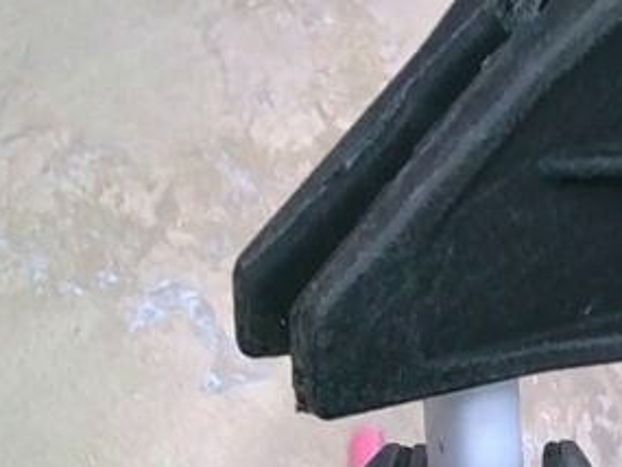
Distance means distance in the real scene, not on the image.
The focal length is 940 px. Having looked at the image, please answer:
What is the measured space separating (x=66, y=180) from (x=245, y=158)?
0.079 metres

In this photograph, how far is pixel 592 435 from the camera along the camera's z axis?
412mm

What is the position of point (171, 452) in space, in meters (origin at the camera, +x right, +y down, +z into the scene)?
(-0.048, 0.079, 0.350)

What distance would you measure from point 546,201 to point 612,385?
35.3 cm

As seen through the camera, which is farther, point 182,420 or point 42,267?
point 42,267

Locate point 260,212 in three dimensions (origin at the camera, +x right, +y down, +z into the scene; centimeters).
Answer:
(-1.9, -0.9, 43.4)

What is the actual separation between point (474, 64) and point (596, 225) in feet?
0.080

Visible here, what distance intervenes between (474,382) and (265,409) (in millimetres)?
270

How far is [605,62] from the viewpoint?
10.7cm

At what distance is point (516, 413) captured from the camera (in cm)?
11.6

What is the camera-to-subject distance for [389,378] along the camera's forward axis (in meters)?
0.105

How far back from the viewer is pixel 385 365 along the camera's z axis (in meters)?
0.104

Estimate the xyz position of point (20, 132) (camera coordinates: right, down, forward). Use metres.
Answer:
(-0.113, -0.040, 0.422)

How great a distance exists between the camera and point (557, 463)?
12.3cm

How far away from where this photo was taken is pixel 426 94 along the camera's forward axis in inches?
4.42

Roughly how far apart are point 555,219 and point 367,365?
0.094 ft

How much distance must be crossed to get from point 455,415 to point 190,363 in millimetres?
270

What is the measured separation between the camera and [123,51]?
47.0cm

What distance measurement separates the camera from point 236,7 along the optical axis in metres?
0.518
